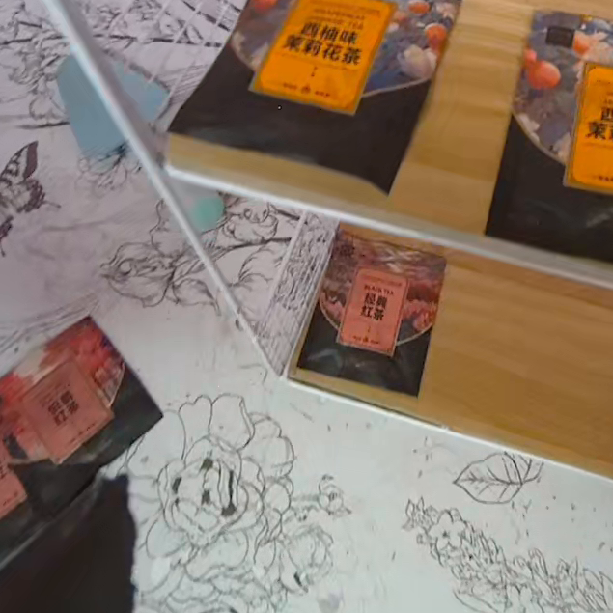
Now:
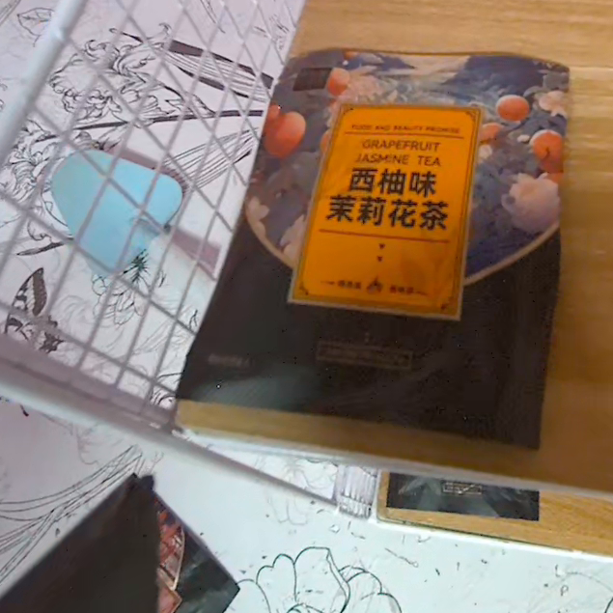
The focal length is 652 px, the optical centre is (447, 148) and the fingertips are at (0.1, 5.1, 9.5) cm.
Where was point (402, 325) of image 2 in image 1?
[317, 113]
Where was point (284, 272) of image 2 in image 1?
[249, 73]
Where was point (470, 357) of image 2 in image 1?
[357, 136]
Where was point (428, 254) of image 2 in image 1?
[343, 76]
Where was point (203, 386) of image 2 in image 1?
[187, 128]
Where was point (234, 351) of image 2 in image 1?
[209, 112]
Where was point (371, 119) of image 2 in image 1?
out of view
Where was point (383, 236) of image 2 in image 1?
[317, 62]
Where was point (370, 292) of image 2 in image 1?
[302, 92]
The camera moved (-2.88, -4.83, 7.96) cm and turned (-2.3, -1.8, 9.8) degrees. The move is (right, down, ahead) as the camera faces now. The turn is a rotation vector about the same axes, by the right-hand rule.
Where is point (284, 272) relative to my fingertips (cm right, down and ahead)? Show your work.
Match in image 1: (249, 73)
Lens distortion: small, but non-square pixels can throw off triangulation
Depth by eye: about 15.2 cm
Right of the camera: about -3.8 cm
Down from the camera: about 2.7 cm
Offset = (right, down, depth) - fingertips = (-3.8, 2.7, 15.2) - (0.1, 5.1, 9.5) = (-3.9, -2.4, 5.7) cm
Between the fingers? no
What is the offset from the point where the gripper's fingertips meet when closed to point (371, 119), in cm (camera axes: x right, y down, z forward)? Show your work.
Match in image 1: out of view, so can't triangulate
Depth by eye: about 16.9 cm
Right of the camera = (x - centre x) * depth / focal length = (371 - 447) * 16.9 / 652 = -2.0 cm
Down from the camera = (y - centre y) * depth / focal length = (119 - 148) * 16.9 / 652 = -0.8 cm
Offset = (right, down, depth) - fingertips = (-2.0, -0.8, 16.9) - (0.1, 5.1, 9.5) = (-2.1, -5.9, 7.4) cm
Between the fingers? no
